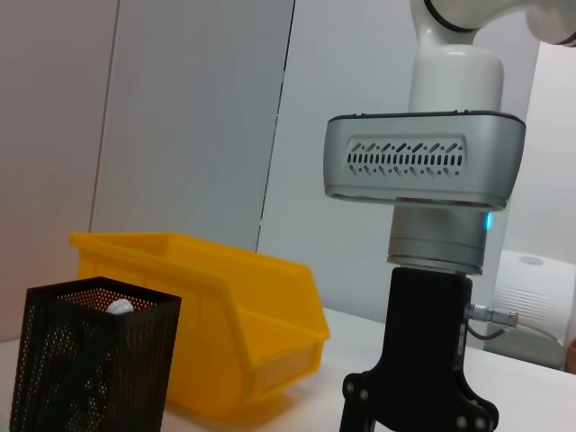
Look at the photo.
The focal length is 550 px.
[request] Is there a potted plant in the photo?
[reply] No, there is no potted plant in view.
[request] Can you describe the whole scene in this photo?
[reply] A robot arm with a grey and white body and a black gripper points down over a white surface. To its left are a yellow plastic bin and a black mesh container with something white in it. Pale panels stand behind them.
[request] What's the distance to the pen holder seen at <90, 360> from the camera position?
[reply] 331 mm
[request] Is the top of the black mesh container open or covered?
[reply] The top of the black mesh container is open.
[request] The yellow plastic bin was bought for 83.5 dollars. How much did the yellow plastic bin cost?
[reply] The yellow plastic bin cost 83.5 dollars.
